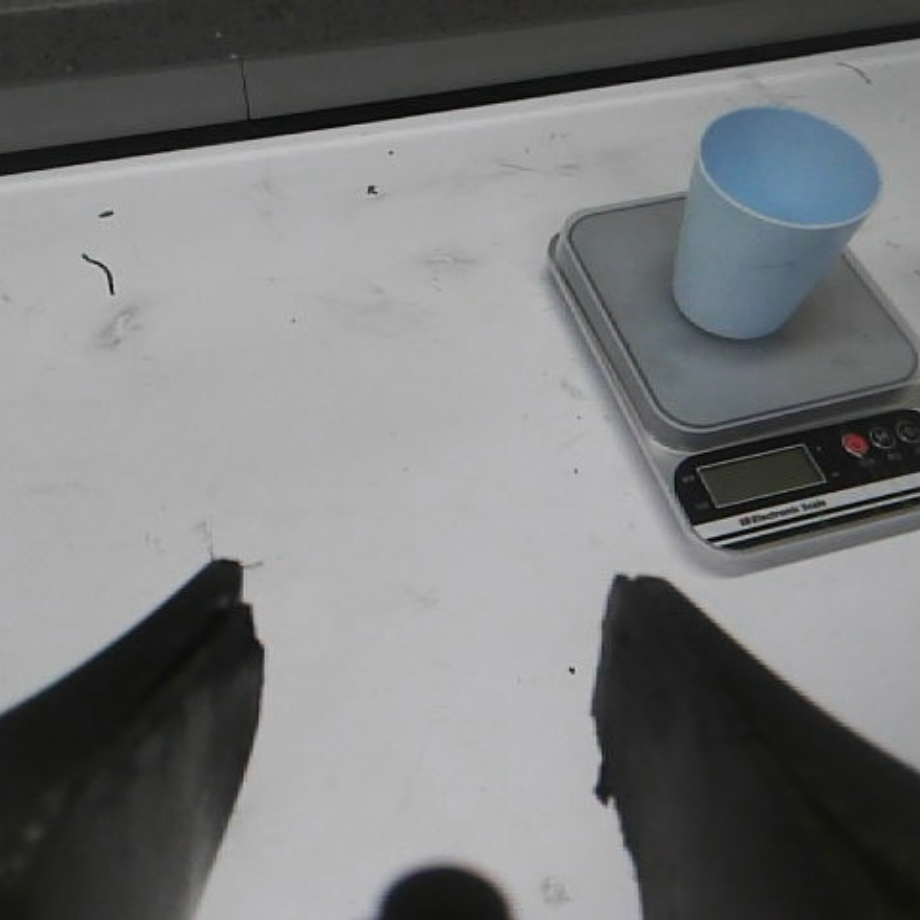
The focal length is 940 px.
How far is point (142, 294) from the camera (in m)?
0.49
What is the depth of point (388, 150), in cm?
56.7
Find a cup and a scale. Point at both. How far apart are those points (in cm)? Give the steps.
Cup: pixel (784, 183), depth: about 42.6 cm
Scale: pixel (798, 441), depth: about 42.7 cm
Gap across the image: about 11.7 cm
Depth gap = 42.7 - 42.6 = 0.1 cm
Distance = sqrt(gap across the image^2 + depth gap^2) = sqrt(11.7^2 + 0.1^2) = 11.7 cm
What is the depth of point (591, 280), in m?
0.46
